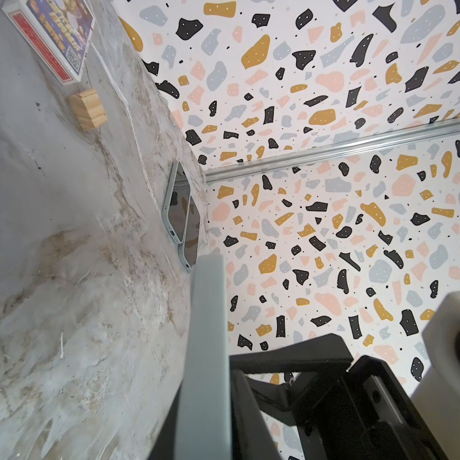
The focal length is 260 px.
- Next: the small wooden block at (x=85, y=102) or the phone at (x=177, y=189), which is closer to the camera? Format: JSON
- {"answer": "small wooden block"}
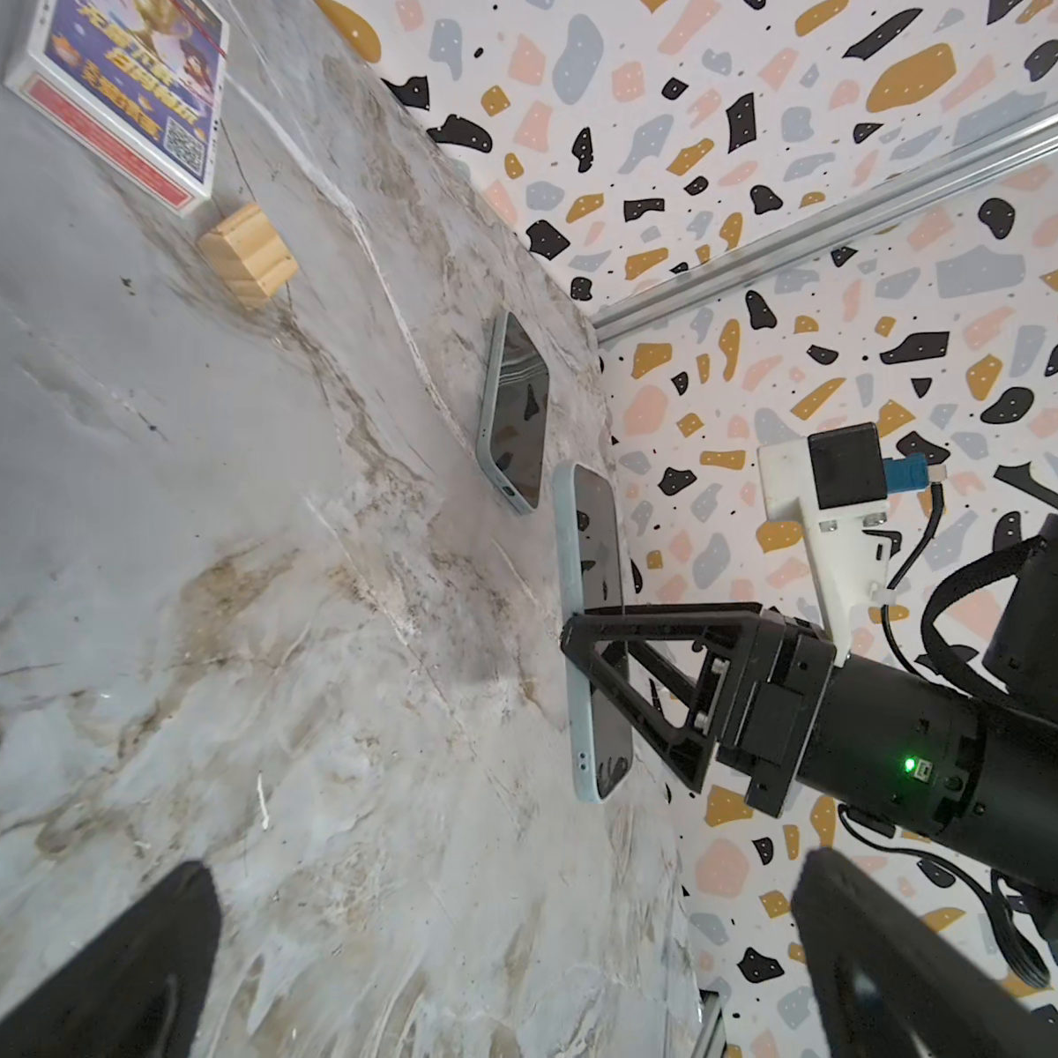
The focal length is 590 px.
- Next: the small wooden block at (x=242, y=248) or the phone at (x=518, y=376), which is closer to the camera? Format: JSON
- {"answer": "small wooden block"}
